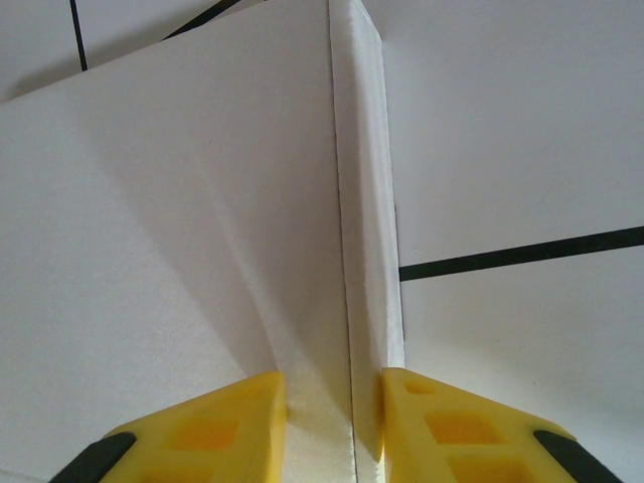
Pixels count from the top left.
Query: What's the camera depth reading for the point at (270,446)? (Unit: inches) No need to be exact.
Result: Roughly 3 inches.
Query: Estimate the distance from the camera to the point at (538,343). (Unit: inches) No need to be exact.
Result: Roughly 4 inches.
Query: Camera distance of the point at (191,285)? (Unit: inches) No need to be exact.
Result: The point at (191,285) sits about 5 inches away.
